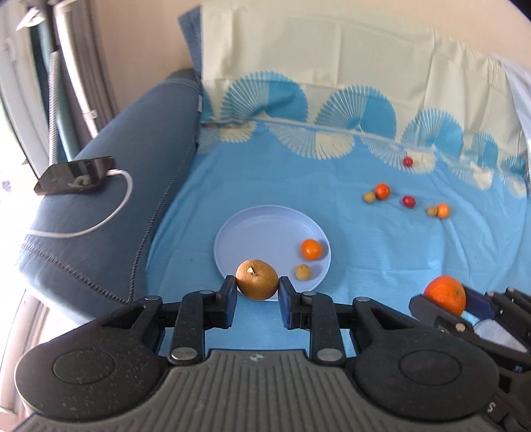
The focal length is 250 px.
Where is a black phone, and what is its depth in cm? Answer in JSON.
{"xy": [74, 174], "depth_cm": 30.9}
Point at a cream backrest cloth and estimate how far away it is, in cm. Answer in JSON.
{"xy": [332, 73], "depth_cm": 58.9}
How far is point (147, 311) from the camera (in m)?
0.083
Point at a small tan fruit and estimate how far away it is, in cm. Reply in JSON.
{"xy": [303, 272], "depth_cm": 38.3}
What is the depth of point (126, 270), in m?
0.330
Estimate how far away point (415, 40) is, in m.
0.474
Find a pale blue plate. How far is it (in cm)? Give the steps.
Pixel: (252, 232)
Edges: (216, 234), (331, 256)
Apparent size = √((331 − 216)² + (256 − 234)²) = 117 px
Physical size ≈ 20.0 cm
Distance = focal length × physical size ÷ apparent size = 250 × 20.0 ÷ 117 = 42.7 cm
